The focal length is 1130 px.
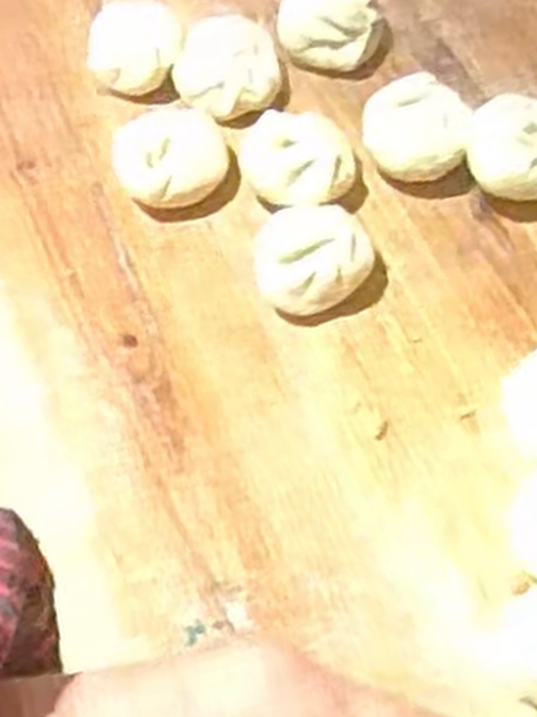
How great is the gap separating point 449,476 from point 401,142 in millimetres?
157

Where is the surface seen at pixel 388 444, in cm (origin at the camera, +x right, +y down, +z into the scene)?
(5.0, 3.5, 48.1)

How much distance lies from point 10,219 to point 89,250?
4.5 cm

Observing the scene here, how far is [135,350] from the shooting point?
0.511 metres

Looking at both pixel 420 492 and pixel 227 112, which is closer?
pixel 420 492

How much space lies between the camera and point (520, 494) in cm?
45.3

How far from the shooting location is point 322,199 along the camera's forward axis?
1.683 ft

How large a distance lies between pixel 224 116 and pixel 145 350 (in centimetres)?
12.7

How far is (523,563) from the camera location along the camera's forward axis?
1.467ft

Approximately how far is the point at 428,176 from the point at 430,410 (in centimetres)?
11.3

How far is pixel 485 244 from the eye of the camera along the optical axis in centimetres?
52.2

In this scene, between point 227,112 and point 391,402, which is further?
point 227,112

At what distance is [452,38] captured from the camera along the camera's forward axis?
579 millimetres

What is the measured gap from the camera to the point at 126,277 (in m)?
0.529

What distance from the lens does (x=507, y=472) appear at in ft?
1.509

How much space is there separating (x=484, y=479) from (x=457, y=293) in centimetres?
9.1

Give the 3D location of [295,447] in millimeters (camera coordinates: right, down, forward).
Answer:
(11, 36, 483)

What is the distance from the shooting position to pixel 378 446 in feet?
1.577

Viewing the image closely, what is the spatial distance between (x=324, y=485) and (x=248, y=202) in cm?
14.4

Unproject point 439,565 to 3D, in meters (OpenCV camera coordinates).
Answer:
(0.066, 0.078, 0.454)
